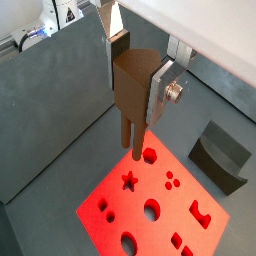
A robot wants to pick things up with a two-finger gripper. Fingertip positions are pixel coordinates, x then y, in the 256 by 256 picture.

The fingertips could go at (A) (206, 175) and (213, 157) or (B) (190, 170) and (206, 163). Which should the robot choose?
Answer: A

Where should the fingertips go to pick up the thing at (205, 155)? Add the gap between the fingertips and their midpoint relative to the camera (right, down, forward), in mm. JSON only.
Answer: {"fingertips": [[214, 156], [219, 190]], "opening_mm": 70, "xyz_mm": [230, 82, 388]}

